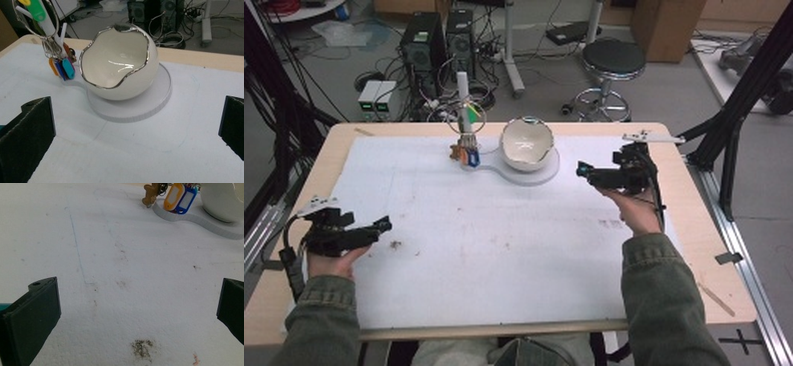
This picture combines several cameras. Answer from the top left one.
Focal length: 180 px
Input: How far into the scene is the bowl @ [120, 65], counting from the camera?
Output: Looks like 35 centimeters.
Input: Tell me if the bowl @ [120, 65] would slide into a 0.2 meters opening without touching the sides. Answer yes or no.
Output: Yes.
